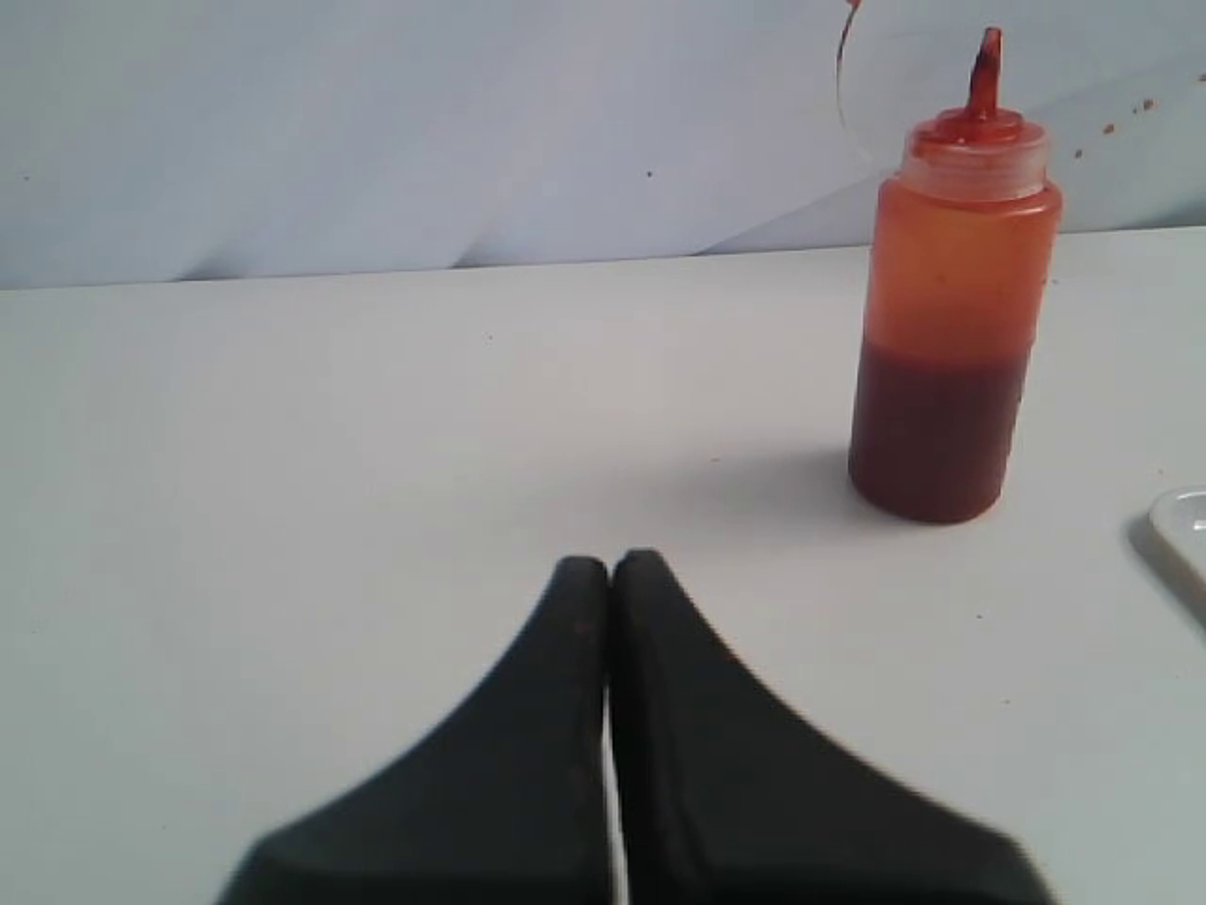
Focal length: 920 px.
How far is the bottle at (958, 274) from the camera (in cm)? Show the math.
Real size ~ 6.8 cm
Endpoints: (874, 256), (1041, 293)
Size in the image = sqrt((1041 - 874)**2 + (293 - 256)**2) = 171 px
Distance from the camera = focal length * real size / size in the image = 920 * 6.8 / 171 = 36.6 cm
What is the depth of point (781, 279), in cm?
67.7
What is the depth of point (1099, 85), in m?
0.681
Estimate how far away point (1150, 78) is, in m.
0.682
